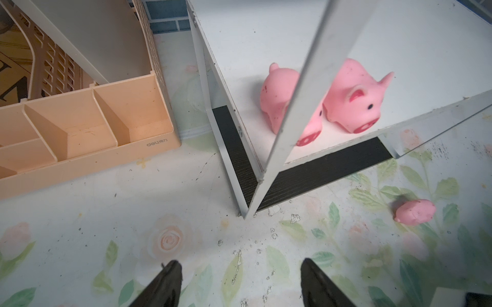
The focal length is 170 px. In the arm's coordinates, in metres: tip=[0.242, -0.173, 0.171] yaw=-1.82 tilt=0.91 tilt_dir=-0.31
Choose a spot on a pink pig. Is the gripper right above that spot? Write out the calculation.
Pink pig: at (352, 100)
Going straight down, the gripper lands at: (232, 255)
Gap right in the picture ~ 0.064 m
Gap up in the picture ~ 0.079 m
Picture right, in the arm's axes = (cos(yaw), sin(yaw)) = (cos(-1.82), sin(-1.82)) = (-0.247, -0.969)
Picture up, in the arm's axes = (-sin(yaw), cos(yaw)) = (0.969, -0.247)
Move = gap right * picture right + gap up * picture up = 0.064 * (-0.247, -0.969) + 0.079 * (0.969, -0.247) = (0.061, -0.082) m
New position = tip + move = (0.242, -0.173) + (0.061, -0.082) = (0.303, -0.255) m
Distance to move = sqrt(0.061**2 + (-0.082)**2) = 0.102 m
Lined up (within 0.02 m)? 0.102 >= 0.02, so no
